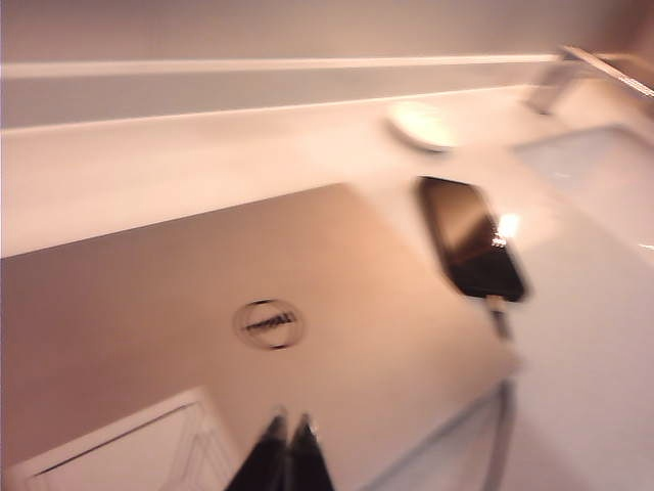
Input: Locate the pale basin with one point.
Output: (x=603, y=174)
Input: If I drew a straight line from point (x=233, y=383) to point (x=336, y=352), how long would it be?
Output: 2.8in
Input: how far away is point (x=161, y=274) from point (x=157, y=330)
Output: 1.8in
